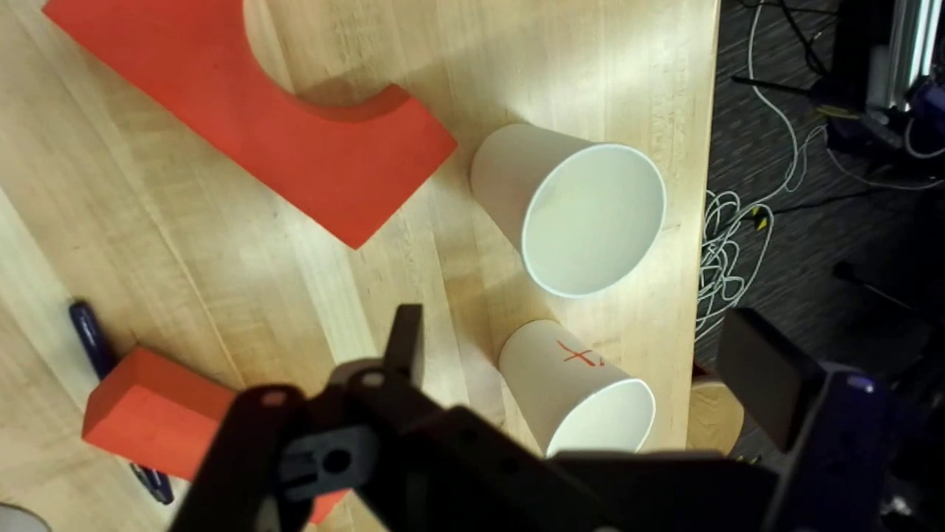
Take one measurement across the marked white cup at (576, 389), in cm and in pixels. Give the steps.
Actual size ≈ 6.7 cm
Edge pixels: (539, 445), (600, 355)
Apparent size = sqrt((600 - 539)^2 + (445 - 355)^2) = 109 px
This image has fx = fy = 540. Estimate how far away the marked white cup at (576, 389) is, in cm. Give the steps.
Depth = focal length * actual size / apparent size = 540 * 6.7 / 109 = 33.2 cm
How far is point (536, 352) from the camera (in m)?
0.363
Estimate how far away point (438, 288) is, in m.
0.345
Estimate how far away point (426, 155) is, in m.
0.264
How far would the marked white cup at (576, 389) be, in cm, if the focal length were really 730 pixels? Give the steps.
Depth = focal length * actual size / apparent size = 730 * 6.7 / 109 = 44.9 cm
